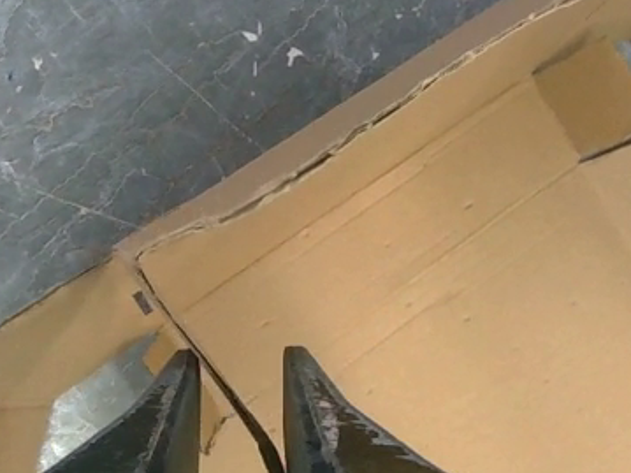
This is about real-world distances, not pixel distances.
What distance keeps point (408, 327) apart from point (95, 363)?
0.168 m

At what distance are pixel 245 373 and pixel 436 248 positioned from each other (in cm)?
12.5

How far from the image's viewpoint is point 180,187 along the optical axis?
0.354 meters

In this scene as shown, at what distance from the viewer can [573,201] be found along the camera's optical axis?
412 mm

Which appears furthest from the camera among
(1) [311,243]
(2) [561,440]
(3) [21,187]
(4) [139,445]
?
(2) [561,440]

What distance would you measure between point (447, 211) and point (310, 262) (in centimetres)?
8.4

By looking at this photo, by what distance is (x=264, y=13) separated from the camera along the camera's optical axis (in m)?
0.370

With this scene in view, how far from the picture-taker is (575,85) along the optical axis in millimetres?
388

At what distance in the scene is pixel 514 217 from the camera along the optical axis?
0.400m

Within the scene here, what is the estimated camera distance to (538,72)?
0.396m

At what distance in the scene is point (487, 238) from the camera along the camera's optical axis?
395 millimetres

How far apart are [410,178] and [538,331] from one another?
0.373 ft

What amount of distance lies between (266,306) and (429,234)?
3.92 inches

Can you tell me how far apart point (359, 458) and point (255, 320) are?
274 mm

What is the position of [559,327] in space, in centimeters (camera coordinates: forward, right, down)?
(40.2, 13.8, 5.2)

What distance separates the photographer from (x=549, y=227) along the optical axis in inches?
15.98

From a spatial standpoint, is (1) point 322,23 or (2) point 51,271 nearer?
(2) point 51,271

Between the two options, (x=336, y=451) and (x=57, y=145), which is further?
(x=57, y=145)

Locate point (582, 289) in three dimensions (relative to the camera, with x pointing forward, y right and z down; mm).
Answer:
(409, 152, 31)

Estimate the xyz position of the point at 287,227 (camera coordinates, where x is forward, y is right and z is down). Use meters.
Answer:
(0.351, -0.015, -0.004)

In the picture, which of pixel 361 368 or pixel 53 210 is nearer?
pixel 53 210

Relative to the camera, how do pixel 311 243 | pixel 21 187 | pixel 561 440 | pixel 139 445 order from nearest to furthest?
pixel 139 445 → pixel 21 187 → pixel 311 243 → pixel 561 440

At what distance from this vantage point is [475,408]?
0.387m
